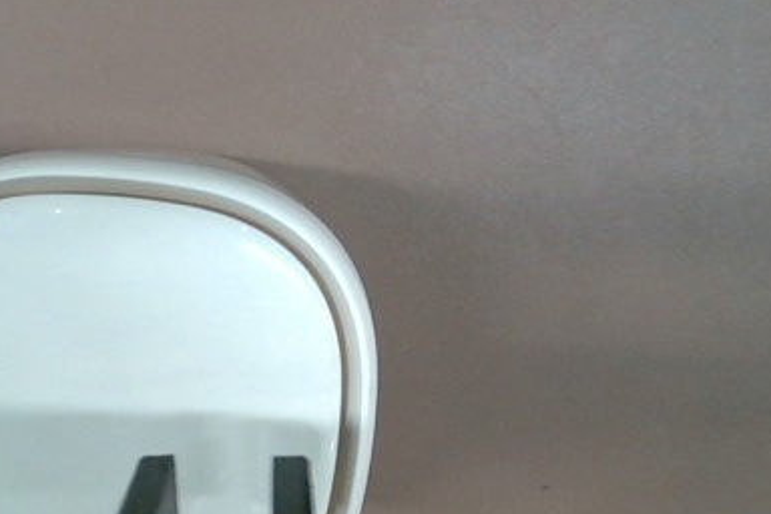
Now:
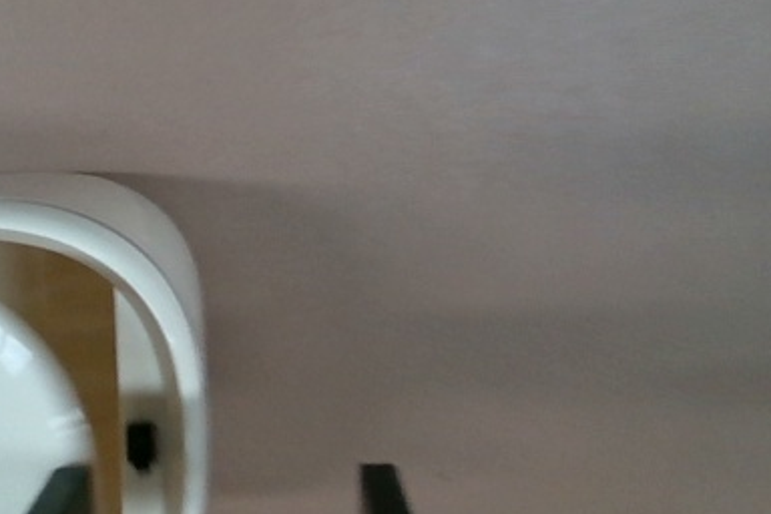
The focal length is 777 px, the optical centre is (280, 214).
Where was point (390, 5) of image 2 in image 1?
out of view
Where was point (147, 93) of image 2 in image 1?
[273, 70]
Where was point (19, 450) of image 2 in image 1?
[181, 421]
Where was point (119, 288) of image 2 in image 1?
[300, 254]
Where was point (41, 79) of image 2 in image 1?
[165, 49]
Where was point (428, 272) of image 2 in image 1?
[546, 274]
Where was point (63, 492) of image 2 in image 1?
on the gripper
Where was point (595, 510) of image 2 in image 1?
out of view
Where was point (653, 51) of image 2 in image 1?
out of view
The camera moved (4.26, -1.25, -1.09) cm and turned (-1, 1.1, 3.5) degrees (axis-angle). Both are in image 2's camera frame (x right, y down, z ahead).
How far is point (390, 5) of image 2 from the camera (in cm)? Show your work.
In image 1: out of view, so can't triangulate
Depth ≈ 32.0 cm
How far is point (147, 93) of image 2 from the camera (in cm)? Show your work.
In image 1: (273, 70)
Lens distortion: small
Corrected for the turn = (273, 70) rotated by (1, -1.1, -3.5) degrees = (249, 57)
Parallax in x = 249 − 147 = 102 px
Pixels from centre = 249 − 280 = -31 px
Depth = (focal length × move right − pixels from centre × move ahead) ÷ parallax = (777 × 4.26 − (-31) × (-1.09)) ÷ 102 = (3310.02 − 33.79) ÷ 102 = 3276.23 ÷ 102 = 32.1 cm
